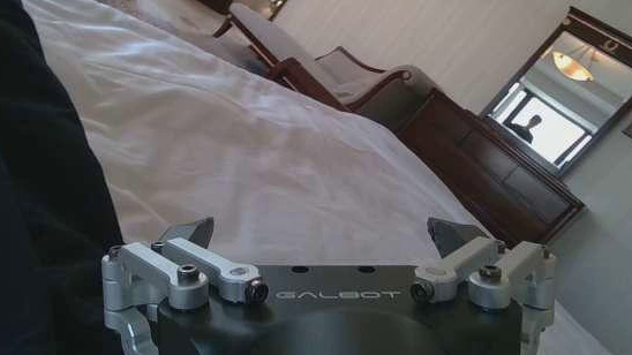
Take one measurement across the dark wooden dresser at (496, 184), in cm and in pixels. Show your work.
Actual span ≈ 110.9 cm
Endpoints: (412, 119), (557, 231)
Apparent span = √((557 - 412)² + (231 - 119)²) = 183 px
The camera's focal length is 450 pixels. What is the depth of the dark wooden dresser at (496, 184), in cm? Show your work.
Depth = focal length × actual span / apparent span = 450 × 110.9 / 183 = 272.7 cm
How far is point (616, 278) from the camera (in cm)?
270.9
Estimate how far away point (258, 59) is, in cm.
447.8
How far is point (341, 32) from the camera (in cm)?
426.0
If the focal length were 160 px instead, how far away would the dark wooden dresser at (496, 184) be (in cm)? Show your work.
Depth = focal length × actual span / apparent span = 160 × 110.9 / 183 = 97.0 cm
